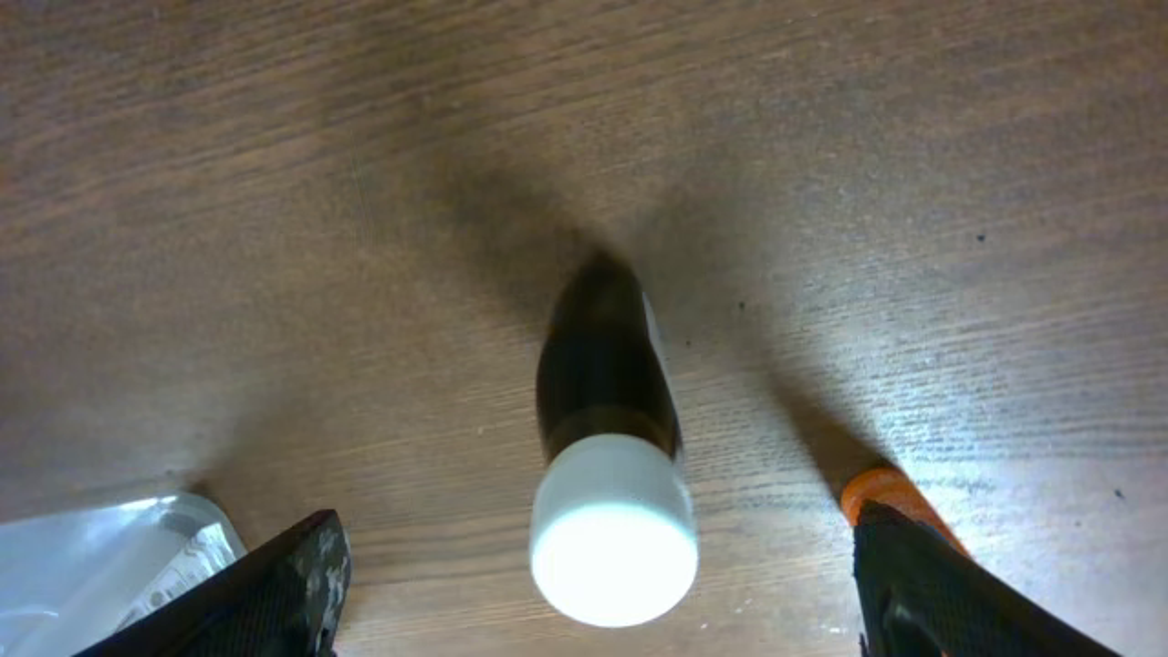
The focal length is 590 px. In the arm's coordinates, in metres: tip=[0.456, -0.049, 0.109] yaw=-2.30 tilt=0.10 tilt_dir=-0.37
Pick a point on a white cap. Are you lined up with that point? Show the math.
White cap: pixel (614, 535)
Where the gripper would land: (578, 523)
Gap right in the picture ≈ 0.006 m
Gap up in the picture ≈ -0.001 m
Picture right, in the arm's axes = (cos(yaw), sin(yaw)) = (cos(-2.30), sin(-2.30)) = (-0.666, -0.746)
Picture up, in the arm's axes = (-sin(yaw), cos(yaw)) = (0.746, -0.666)
Move = gap right × picture right + gap up × picture up = 0.006 × (-0.666, -0.746) + (-0.001) × (0.746, -0.666) = (-0.005, -0.004) m
Target = tip + move = (0.456, -0.049) + (-0.005, -0.004) = (0.451, -0.053) m
Length of the move = √((-0.005)² + (-0.004)²) = 0.006 m
Lined up (within 0.02 m)? 0.006 < 0.02, so yes
